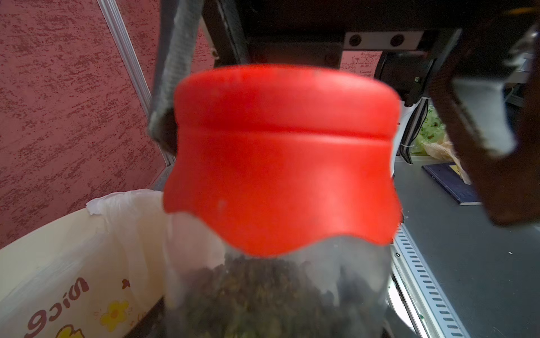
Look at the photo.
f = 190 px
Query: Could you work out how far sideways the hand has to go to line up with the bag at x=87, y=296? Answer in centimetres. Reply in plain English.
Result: 23.6 cm left, approximately.
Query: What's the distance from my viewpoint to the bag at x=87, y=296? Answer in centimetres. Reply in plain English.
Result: 24.7 cm or so.
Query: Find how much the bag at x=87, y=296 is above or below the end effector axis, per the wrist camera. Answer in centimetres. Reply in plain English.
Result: Estimate: 16.3 cm down.
